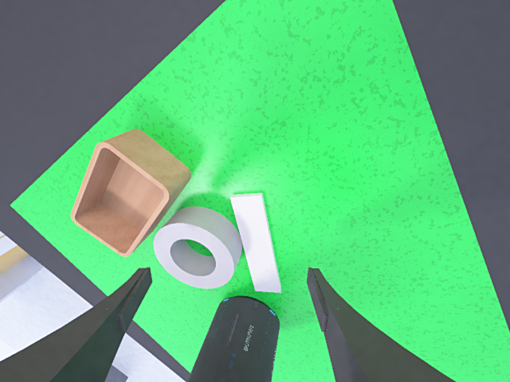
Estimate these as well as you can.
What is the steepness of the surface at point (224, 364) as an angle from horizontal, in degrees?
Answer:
90°
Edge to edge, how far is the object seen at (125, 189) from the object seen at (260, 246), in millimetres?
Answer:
27 millimetres
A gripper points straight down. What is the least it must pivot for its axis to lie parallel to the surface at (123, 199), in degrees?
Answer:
90°
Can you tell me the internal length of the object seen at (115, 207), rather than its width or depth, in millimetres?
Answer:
68 millimetres
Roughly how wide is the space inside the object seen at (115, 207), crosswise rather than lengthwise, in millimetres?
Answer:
39 millimetres
